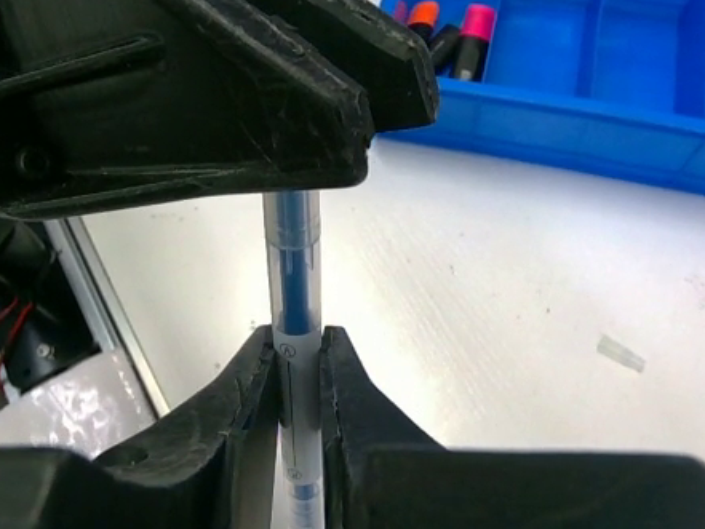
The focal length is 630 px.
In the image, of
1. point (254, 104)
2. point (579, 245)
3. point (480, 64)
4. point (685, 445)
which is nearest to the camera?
point (254, 104)

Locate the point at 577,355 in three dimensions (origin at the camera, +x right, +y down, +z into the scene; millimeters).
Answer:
(163, 66, 461)

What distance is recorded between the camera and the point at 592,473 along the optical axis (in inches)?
1.32

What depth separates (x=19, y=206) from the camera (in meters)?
0.120

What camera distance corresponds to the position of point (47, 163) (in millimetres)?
120

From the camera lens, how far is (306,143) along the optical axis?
9.1 cm

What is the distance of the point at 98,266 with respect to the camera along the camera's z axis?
50.7 centimetres

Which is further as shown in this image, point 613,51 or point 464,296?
point 613,51

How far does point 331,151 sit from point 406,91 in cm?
1.8

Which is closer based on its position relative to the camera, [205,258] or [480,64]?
[205,258]

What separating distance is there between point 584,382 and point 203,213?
12.76 inches

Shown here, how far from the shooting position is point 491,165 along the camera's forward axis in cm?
53.1

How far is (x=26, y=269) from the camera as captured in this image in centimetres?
46.9

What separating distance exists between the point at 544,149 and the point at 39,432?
0.443 meters

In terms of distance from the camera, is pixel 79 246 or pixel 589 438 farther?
pixel 79 246

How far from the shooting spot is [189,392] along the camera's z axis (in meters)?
0.460

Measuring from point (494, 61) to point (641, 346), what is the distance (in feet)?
0.911

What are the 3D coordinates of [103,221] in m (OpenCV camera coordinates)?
(-0.212, -0.037, 0.522)

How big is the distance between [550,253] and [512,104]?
0.392 ft

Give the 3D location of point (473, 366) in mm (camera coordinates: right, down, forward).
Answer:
(88, 74, 461)

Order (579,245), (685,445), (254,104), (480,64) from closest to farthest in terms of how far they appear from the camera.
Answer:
(254,104) → (685,445) → (579,245) → (480,64)

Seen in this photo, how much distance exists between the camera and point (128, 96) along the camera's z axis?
103 mm

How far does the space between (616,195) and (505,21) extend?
0.199 meters
